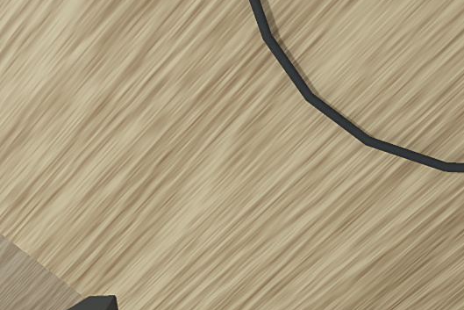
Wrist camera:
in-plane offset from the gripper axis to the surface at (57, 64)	left 0.098 metres / up 0.048 metres
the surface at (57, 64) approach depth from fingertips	0.105 metres
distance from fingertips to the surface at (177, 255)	0.127 metres
